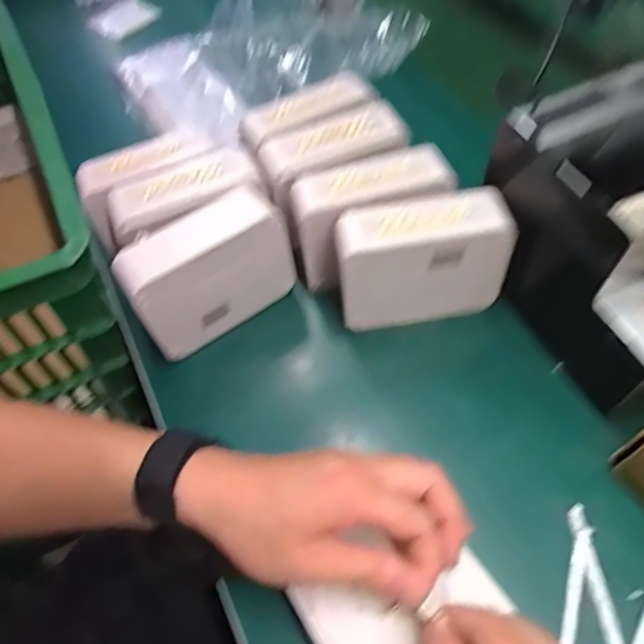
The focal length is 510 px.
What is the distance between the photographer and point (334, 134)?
42.6cm

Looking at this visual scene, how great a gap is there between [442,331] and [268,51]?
0.353 meters

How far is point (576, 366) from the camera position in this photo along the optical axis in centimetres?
43.7

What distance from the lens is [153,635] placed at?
424mm

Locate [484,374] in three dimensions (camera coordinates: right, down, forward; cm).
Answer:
(14.6, 4.7, 45.9)

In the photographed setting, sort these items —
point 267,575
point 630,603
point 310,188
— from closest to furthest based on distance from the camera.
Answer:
point 267,575 < point 630,603 < point 310,188

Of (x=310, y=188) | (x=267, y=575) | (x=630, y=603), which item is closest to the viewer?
(x=267, y=575)

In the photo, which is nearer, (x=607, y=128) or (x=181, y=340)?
(x=607, y=128)

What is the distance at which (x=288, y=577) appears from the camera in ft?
0.882

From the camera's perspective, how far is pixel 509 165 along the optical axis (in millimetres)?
379

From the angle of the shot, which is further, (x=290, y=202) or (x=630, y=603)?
(x=290, y=202)

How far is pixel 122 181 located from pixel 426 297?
0.866 feet

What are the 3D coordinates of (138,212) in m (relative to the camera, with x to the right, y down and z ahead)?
(-0.141, -0.084, 0.391)

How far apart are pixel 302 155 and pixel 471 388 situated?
10.00 inches

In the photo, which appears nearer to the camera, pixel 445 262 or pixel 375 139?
pixel 445 262

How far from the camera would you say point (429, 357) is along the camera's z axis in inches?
18.70

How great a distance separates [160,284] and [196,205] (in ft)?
0.247

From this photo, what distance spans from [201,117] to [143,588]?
0.471 metres

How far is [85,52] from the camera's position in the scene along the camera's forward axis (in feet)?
2.508

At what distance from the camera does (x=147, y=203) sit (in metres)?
0.396

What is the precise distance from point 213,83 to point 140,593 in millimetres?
507

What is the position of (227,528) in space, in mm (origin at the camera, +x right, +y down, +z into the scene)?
(-50, 110, 272)

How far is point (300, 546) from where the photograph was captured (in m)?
0.264
